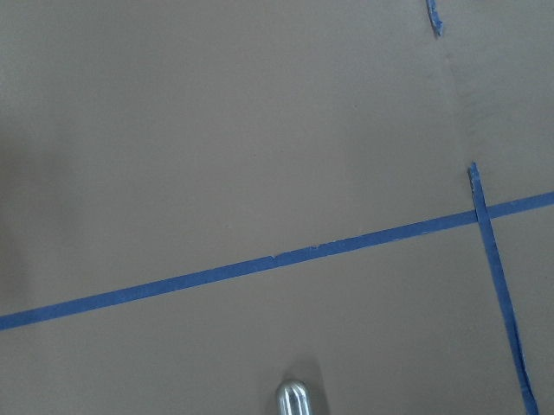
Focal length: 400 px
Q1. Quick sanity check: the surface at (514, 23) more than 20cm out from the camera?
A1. yes

